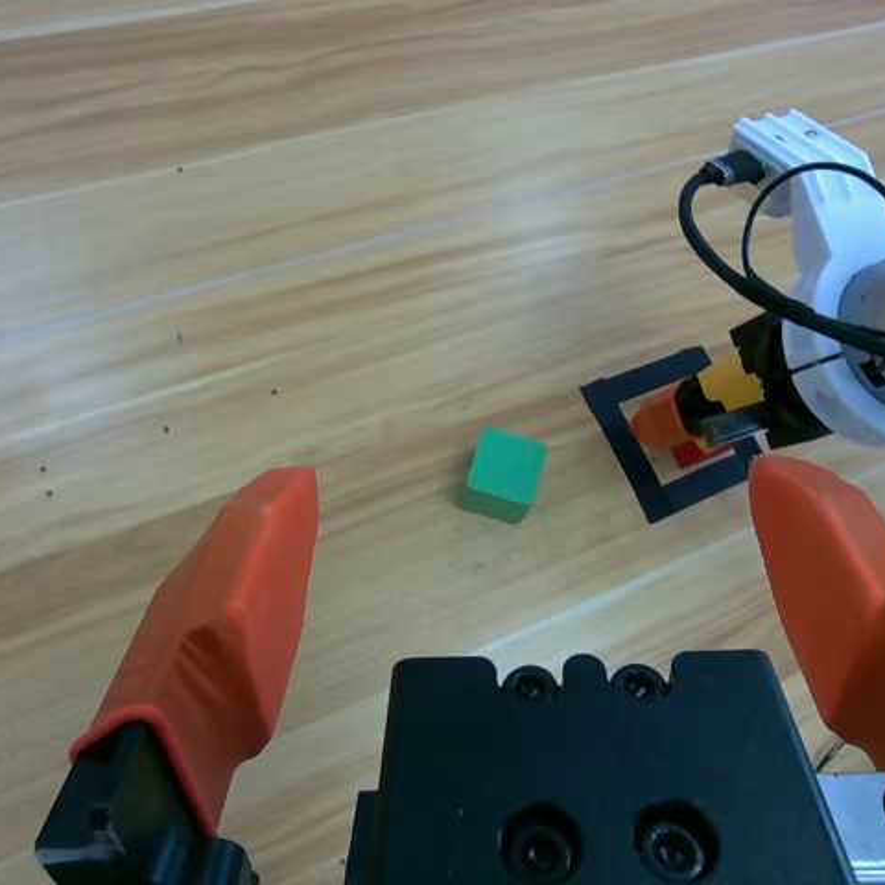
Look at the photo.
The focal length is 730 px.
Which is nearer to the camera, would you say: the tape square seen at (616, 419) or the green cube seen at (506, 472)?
The green cube.
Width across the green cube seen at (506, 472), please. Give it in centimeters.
4.2cm.
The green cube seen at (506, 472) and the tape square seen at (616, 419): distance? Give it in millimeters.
109mm.
